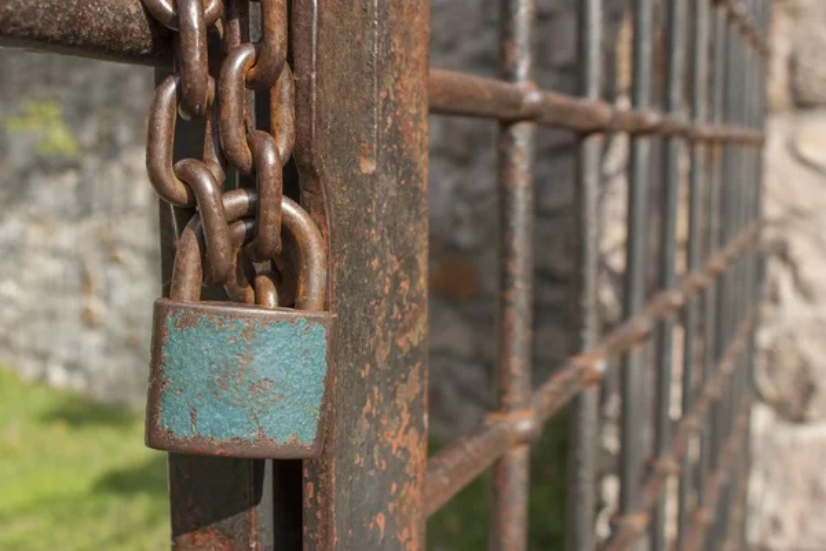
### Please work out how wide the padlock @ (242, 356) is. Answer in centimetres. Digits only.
5.5

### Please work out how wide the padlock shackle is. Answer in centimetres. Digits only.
4.7

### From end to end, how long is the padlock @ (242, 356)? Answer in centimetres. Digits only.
8.0

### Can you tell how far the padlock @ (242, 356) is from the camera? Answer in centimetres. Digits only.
39.8

